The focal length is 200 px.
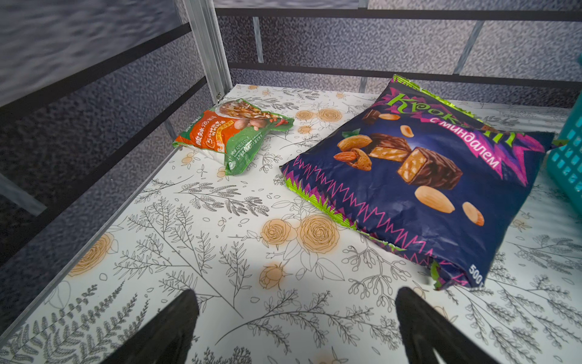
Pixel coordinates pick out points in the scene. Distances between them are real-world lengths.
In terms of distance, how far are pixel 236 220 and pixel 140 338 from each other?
138 mm

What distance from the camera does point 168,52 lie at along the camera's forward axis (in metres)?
0.322

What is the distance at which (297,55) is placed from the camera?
382 mm

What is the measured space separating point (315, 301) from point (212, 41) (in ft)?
1.413

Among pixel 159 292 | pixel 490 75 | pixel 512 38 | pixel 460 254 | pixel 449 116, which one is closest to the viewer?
pixel 460 254

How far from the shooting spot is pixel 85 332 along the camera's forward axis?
149 millimetres

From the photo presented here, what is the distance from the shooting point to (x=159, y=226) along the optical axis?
0.205 m

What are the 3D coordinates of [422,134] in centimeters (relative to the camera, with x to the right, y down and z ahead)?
(11.6, -3.9, 18.4)

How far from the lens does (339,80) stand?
0.395m

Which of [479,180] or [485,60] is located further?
[485,60]

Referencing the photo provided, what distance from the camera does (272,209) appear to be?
0.214 m

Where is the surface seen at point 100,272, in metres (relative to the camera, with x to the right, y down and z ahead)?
(-0.168, 0.074, 0.177)

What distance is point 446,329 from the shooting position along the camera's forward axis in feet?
0.219

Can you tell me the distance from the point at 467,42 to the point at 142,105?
0.499 m

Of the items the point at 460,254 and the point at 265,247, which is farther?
the point at 265,247

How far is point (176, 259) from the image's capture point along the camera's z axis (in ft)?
0.599

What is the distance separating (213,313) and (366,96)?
367 millimetres
